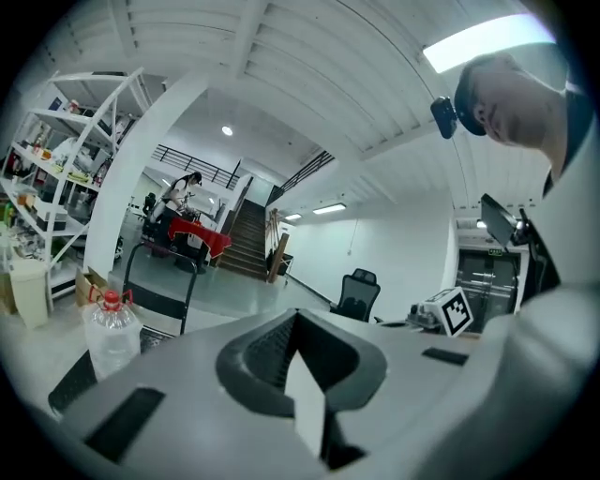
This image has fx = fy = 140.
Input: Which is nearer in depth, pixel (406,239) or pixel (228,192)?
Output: Pixel (406,239).
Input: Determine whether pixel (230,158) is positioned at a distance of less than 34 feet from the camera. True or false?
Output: True.
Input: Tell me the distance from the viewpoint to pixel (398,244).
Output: 7.1 feet.
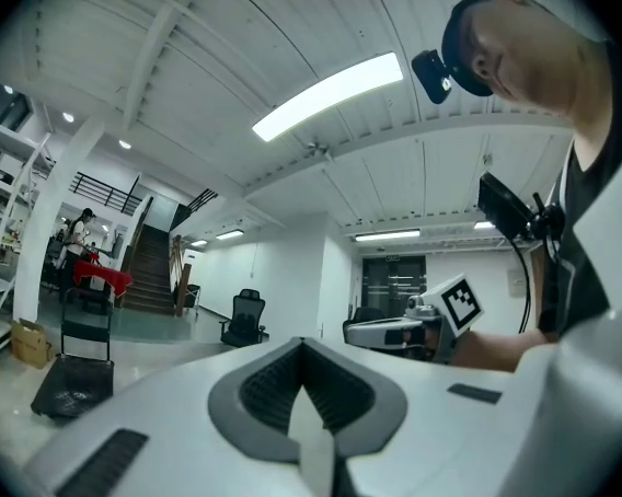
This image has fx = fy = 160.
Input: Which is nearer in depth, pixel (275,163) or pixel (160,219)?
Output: Pixel (275,163).
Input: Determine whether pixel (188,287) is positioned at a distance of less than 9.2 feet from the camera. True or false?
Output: False.
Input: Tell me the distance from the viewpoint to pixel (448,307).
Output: 0.5 feet.
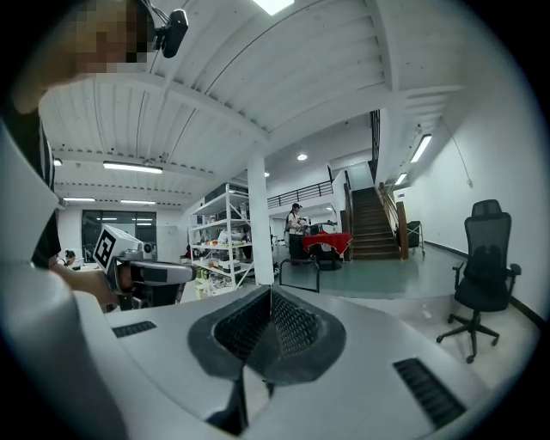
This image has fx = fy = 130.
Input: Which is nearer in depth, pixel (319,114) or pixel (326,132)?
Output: Pixel (319,114).
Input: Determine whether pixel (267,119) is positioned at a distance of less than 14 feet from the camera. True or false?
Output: True.
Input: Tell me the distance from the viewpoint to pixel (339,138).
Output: 18.2 feet.
